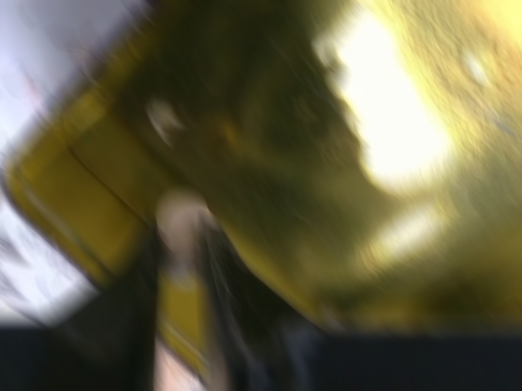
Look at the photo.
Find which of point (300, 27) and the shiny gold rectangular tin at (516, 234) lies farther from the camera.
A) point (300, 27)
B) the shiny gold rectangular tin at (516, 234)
B
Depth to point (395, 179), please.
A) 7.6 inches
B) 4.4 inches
A
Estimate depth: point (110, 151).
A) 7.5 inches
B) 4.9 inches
A
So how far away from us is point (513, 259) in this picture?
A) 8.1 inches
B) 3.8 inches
A
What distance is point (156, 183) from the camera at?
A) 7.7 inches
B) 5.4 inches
A
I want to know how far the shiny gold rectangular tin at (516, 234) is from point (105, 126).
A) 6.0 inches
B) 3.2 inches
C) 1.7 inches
A
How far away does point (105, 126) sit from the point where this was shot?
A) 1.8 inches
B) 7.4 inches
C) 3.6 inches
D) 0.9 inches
B
